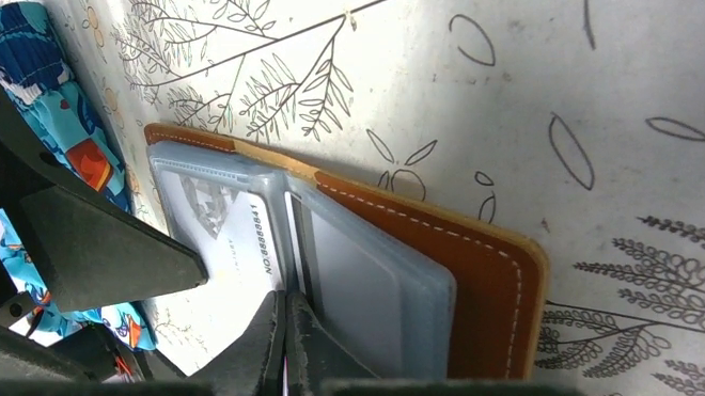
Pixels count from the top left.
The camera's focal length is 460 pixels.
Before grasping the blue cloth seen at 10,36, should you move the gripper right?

no

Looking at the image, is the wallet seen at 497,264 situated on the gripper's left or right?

My answer: right.

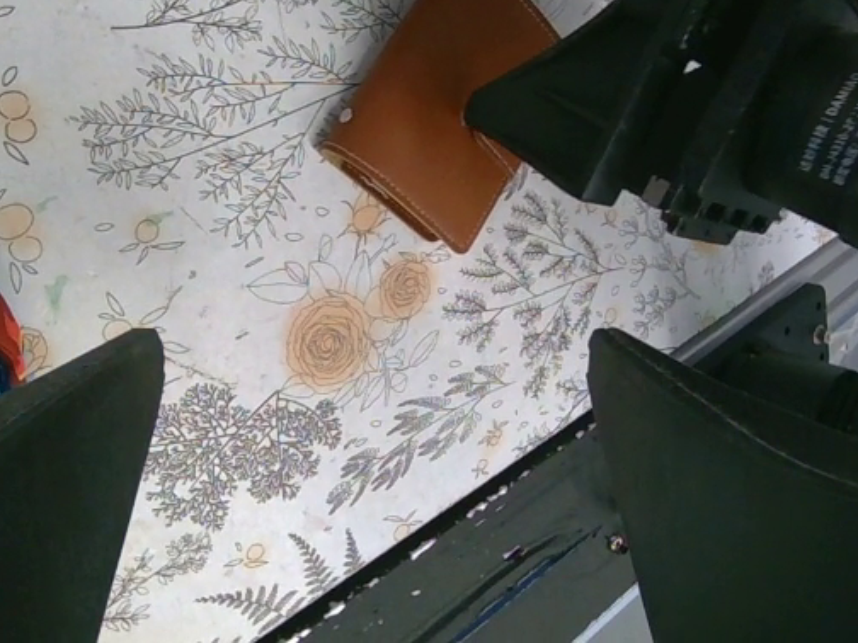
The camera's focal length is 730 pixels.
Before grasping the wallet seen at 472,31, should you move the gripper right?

yes

